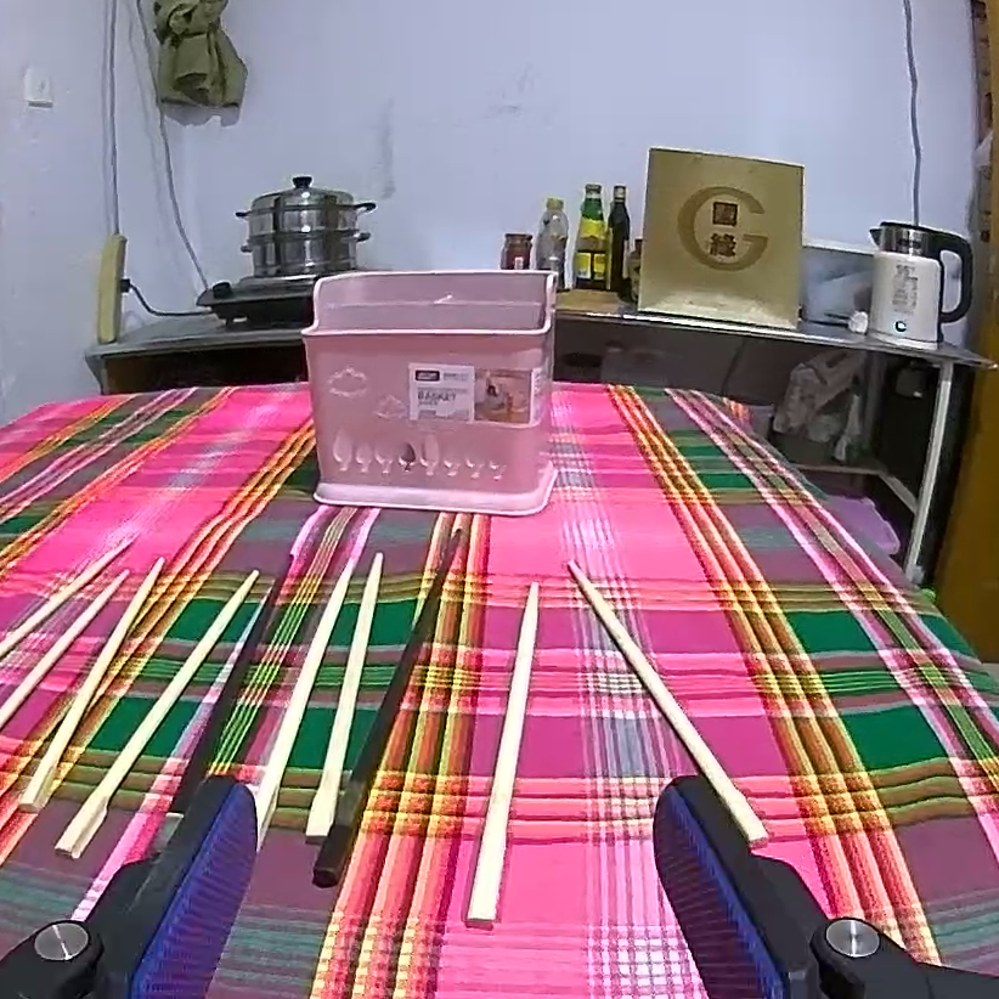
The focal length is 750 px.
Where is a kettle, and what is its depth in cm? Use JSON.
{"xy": [910, 276], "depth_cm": 108.1}
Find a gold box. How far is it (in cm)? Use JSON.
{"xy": [721, 221], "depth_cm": 112.7}
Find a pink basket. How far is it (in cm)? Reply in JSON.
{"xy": [430, 370], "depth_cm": 41.2}
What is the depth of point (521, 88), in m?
1.44
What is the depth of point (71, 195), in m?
1.22
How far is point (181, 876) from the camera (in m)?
0.09
